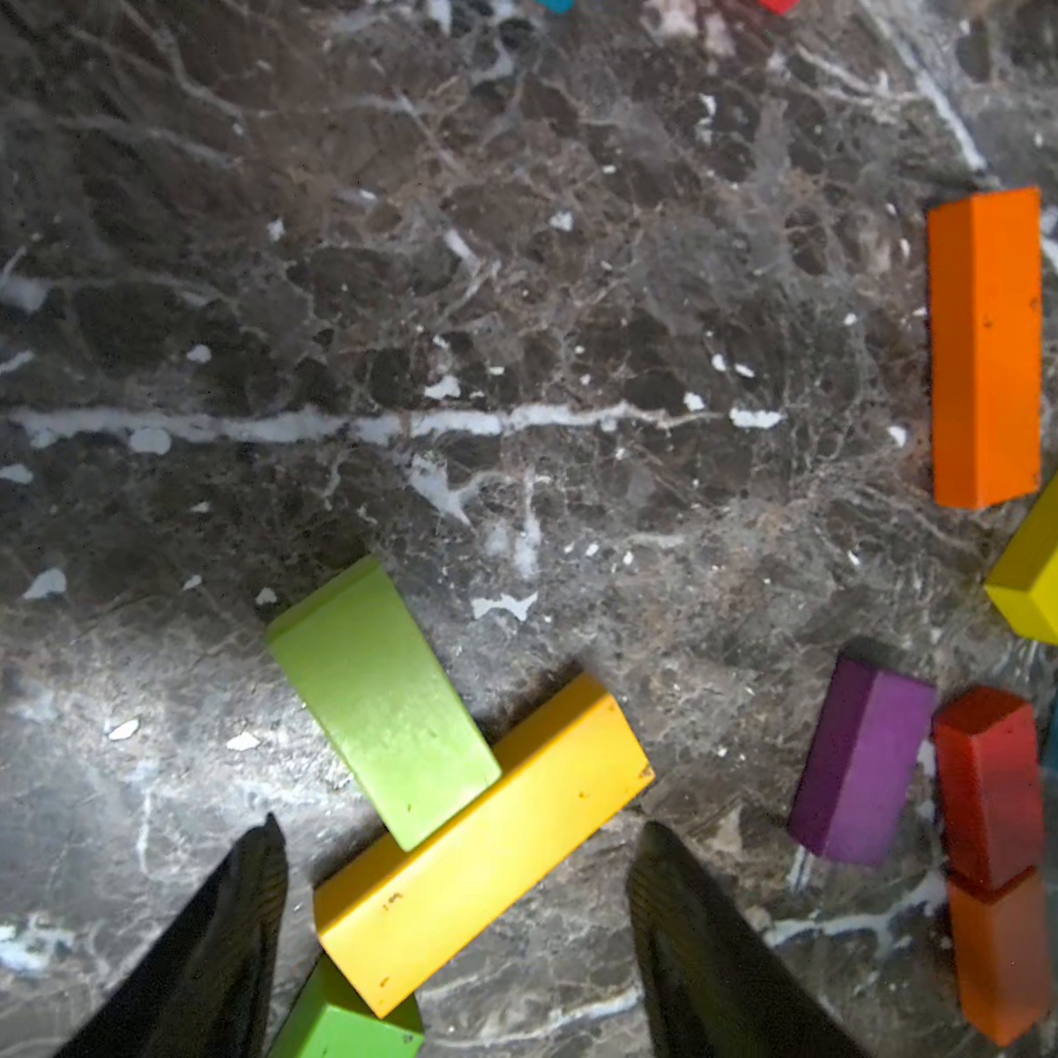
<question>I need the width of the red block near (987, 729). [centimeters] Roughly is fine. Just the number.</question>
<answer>3</answer>
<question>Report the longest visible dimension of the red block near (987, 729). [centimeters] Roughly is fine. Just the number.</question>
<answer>7</answer>
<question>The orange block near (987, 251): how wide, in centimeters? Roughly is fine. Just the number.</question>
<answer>3</answer>
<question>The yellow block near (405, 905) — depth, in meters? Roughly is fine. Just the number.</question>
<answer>0.14</answer>
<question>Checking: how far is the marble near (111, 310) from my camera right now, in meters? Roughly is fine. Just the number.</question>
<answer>0.13</answer>
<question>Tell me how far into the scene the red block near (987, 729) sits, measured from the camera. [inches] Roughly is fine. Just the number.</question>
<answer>8</answer>
